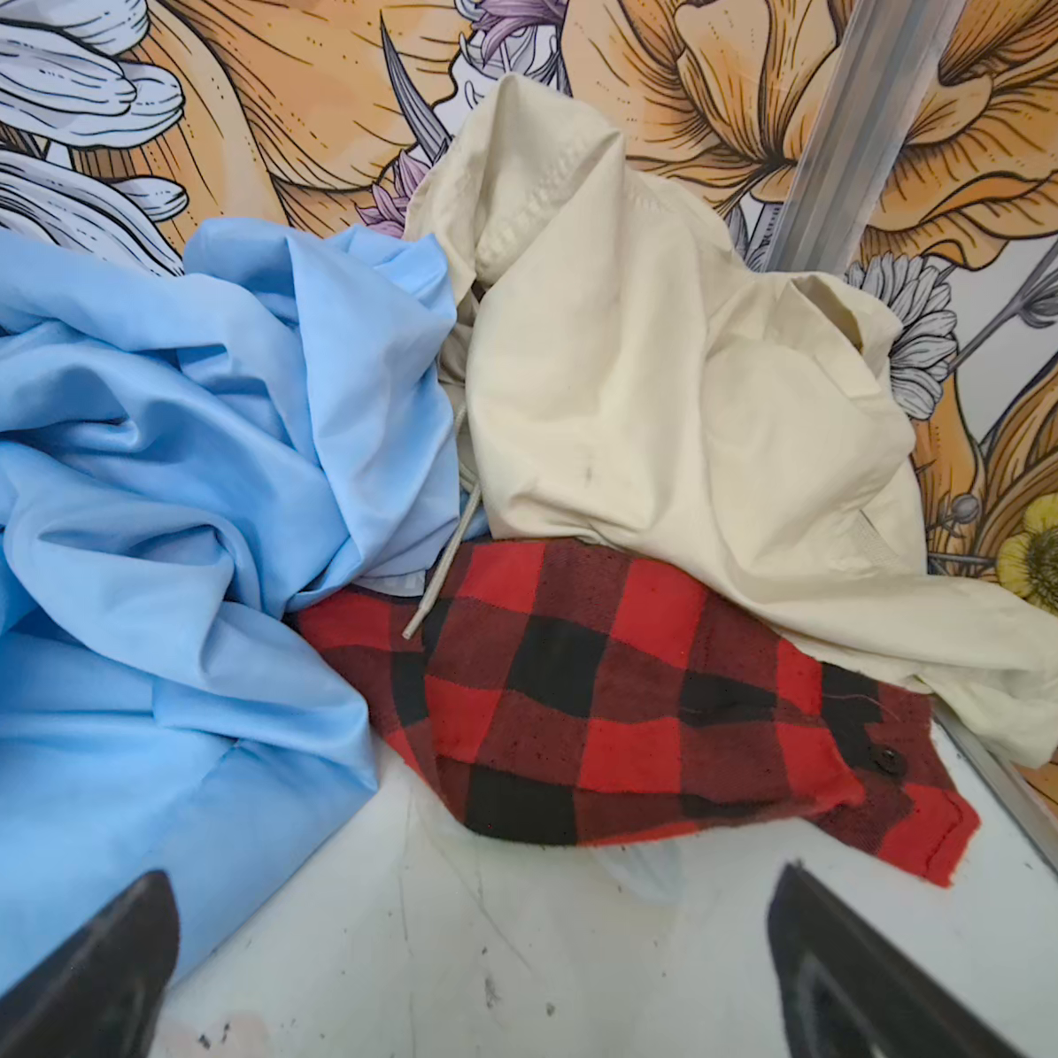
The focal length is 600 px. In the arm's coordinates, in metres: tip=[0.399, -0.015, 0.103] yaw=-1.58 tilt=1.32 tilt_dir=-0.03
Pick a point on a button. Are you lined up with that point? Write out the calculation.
Button: at (887, 758)
Where the gripper would land, going straight down: (440, 1055)
Offset right in the picture ~ 0.161 m
Offset up in the picture ~ 0.079 m
Picture right, in the arm's axes = (cos(yaw), sin(yaw)) = (cos(-1.58), sin(-1.58)) = (-0.009, -1.000)
Picture up, in the arm's axes = (-sin(yaw), cos(yaw)) = (1.000, -0.009)
Move = offset right * picture right + offset up * picture up = 0.161 * (-0.009, -1.000) + 0.079 * (1.000, -0.009) = (0.078, -0.162) m
Target = tip + move = (0.399, -0.015) + (0.078, -0.162) = (0.477, -0.177) m
Length of the move = sqrt(0.078**2 + (-0.162)**2) = 0.180 m
Lined up (within 0.02 m)? 0.180 >= 0.02, so no
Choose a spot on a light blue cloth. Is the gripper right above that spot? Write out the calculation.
Light blue cloth: at (161, 455)
Where the gripper would land, going straight down: (440, 1055)
Offset right in the picture ~ -0.108 m
Offset up in the picture ~ 0.147 m
Picture right, in the arm's axes = (cos(yaw), sin(yaw)) = (cos(-1.58), sin(-1.58)) = (-0.009, -1.000)
Picture up, in the arm's axes = (-sin(yaw), cos(yaw)) = (1.000, -0.009)
Move = offset right * picture right + offset up * picture up = -0.108 * (-0.009, -1.000) + 0.147 * (1.000, -0.009) = (0.148, 0.107) m
Target = tip + move = (0.399, -0.015) + (0.148, 0.107) = (0.547, 0.092) m
Length of the move = sqrt(0.148**2 + 0.107**2) = 0.183 m
Lined up (within 0.02 m)? 0.183 >= 0.02, so no
